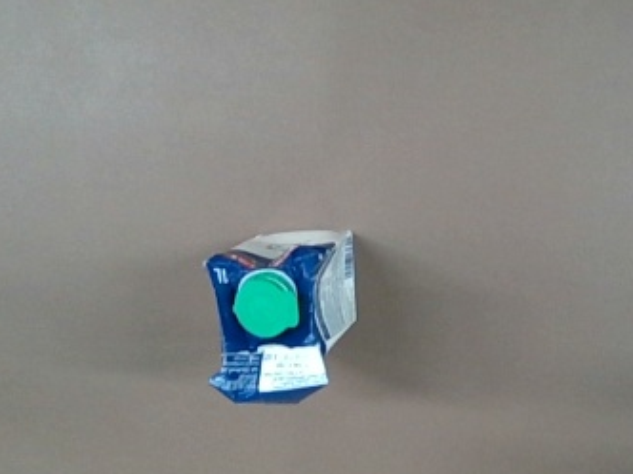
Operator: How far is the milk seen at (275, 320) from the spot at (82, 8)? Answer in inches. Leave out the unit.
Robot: 13.1
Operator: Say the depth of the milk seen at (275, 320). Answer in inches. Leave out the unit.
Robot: 14.6
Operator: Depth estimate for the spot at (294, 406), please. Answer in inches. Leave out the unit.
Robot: 22.8
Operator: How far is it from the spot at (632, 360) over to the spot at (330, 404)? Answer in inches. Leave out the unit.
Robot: 9.2
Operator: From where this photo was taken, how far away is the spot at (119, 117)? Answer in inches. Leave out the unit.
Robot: 22.7
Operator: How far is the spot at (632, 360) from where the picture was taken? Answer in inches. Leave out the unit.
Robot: 21.4
